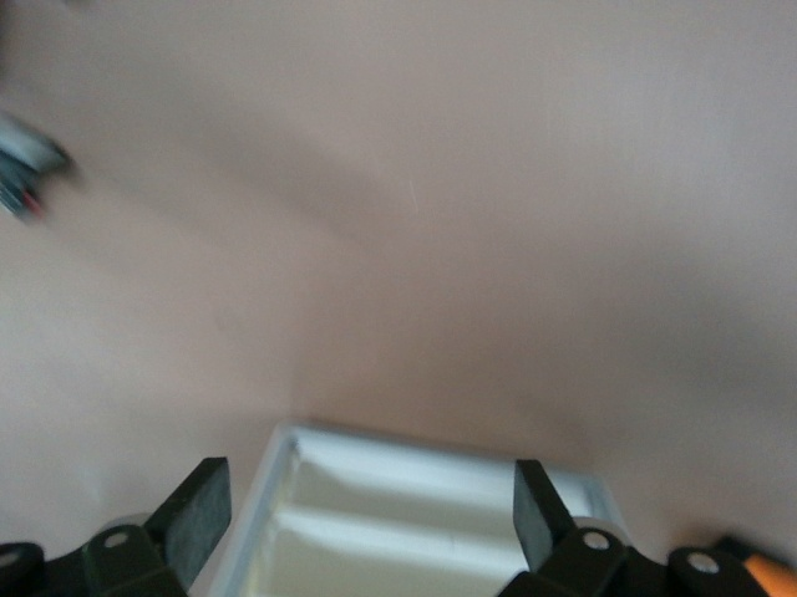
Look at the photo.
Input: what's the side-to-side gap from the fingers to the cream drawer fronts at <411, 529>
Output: 0.7 inches right
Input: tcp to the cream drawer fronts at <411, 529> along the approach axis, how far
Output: 7.0 inches
